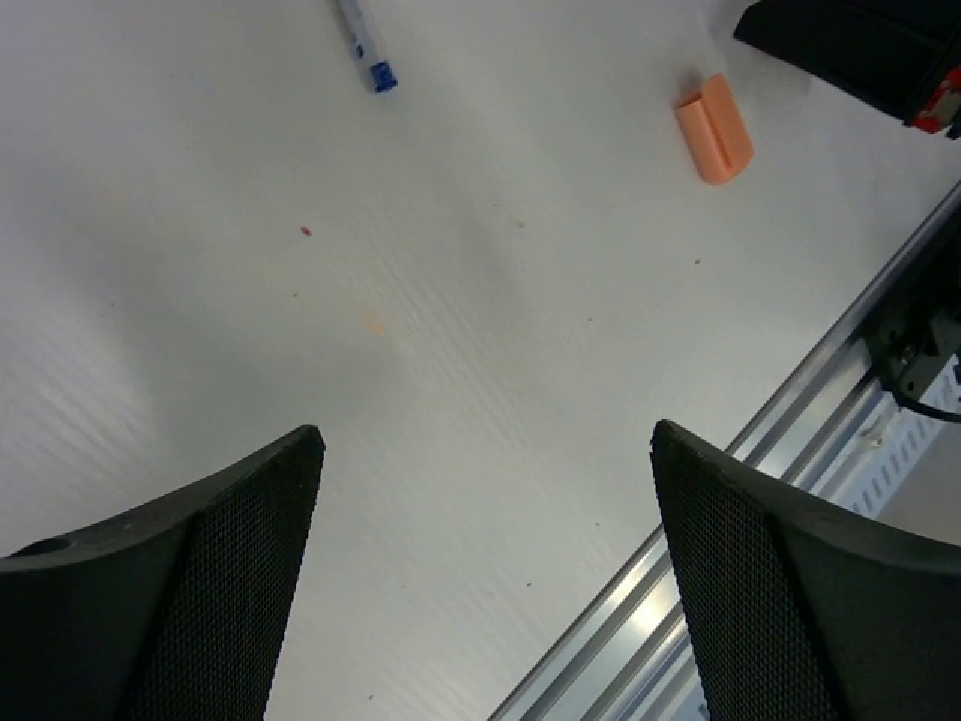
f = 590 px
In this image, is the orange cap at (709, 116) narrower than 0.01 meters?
No.

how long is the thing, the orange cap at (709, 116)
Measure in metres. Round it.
Approx. 0.04 meters.

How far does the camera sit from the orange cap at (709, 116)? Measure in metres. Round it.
Approx. 0.25 meters.

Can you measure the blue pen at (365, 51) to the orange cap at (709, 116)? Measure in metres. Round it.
Approx. 0.15 meters.

